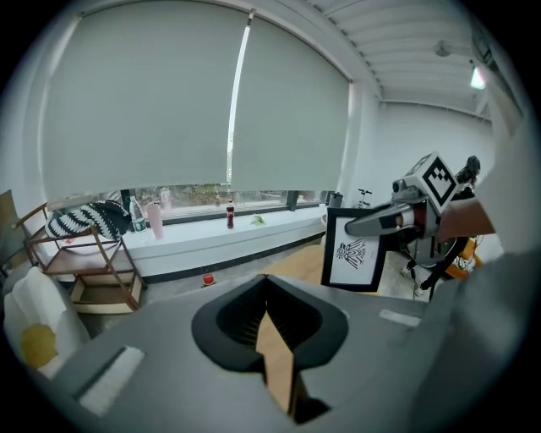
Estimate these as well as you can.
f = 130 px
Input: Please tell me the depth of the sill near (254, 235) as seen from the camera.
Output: 113.9 cm.
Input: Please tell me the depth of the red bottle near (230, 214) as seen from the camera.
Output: 101.3 cm.
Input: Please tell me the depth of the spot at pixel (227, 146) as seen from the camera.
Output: 92.7 cm.
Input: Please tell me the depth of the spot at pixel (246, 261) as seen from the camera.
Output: 122.4 cm.
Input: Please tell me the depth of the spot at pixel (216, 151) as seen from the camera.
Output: 90.1 cm.
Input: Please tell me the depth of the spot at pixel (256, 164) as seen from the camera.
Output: 111.2 cm.
